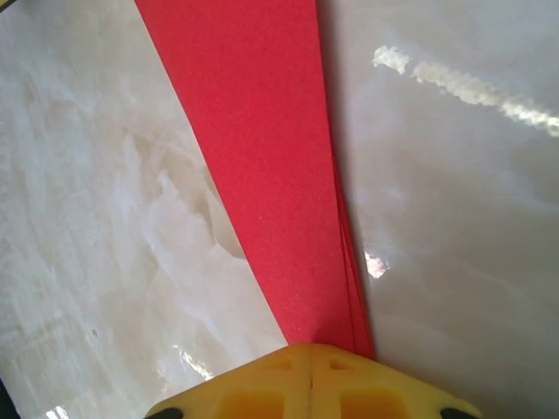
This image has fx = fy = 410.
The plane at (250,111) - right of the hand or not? No.
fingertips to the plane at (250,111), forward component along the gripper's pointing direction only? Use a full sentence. Counting only the direction the gripper points, the plane at (250,111) is ahead of the jaw tips by 1.7 centimeters.
